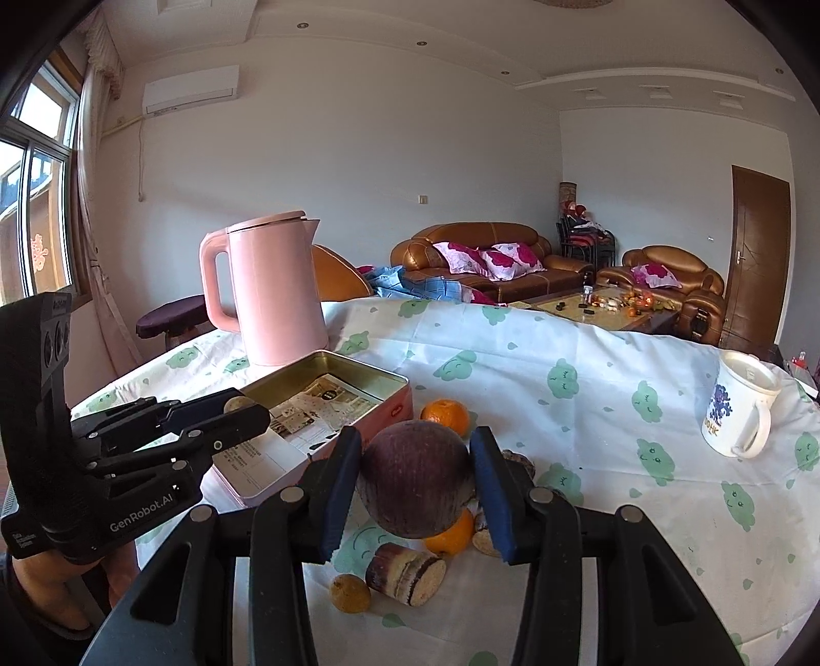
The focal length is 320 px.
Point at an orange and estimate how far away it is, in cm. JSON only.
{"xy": [448, 412], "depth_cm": 28.8}
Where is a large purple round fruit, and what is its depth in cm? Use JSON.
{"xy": [416, 484], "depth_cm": 10.1}
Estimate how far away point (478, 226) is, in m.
2.999
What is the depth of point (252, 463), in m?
0.267
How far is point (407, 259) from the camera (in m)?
2.599
